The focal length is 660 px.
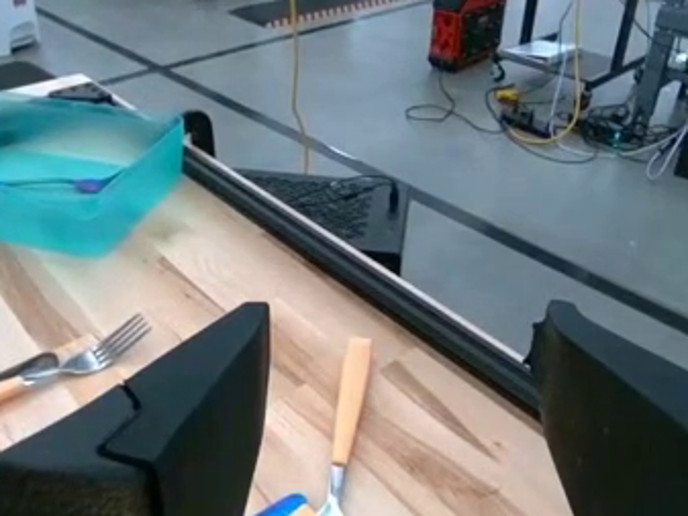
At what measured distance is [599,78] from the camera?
312.7cm

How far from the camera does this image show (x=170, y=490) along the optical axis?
0.067m

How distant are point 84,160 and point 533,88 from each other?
293.7 centimetres

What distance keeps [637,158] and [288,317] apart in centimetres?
257.0

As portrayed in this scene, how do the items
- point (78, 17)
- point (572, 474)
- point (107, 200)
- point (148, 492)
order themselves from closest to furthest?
point (148, 492) → point (572, 474) → point (107, 200) → point (78, 17)

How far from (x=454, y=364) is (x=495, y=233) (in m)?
1.807

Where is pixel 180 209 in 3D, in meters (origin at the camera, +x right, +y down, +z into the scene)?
(-0.164, -0.050, 0.666)

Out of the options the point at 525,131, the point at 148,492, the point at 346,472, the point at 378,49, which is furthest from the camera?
the point at 378,49

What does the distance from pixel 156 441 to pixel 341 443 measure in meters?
0.372

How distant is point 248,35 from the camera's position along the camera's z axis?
3.913 meters

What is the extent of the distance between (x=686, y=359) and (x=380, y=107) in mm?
1824

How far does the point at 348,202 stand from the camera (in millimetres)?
1200

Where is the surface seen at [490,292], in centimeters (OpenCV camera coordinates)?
(43.3, 10.0, 196.9)

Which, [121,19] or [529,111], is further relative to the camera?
[121,19]

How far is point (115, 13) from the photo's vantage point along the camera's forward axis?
425.9 cm

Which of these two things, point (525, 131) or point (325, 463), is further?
point (525, 131)

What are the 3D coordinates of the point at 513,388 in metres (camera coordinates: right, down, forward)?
(0.117, 0.090, 0.467)

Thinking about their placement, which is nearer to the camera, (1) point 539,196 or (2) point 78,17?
(1) point 539,196

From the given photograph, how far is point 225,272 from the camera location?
58.1cm

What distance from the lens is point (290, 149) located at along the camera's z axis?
107.24 inches

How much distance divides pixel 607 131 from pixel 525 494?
108.12 inches

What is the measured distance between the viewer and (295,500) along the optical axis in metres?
0.398

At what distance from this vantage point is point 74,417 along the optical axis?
0.070 m
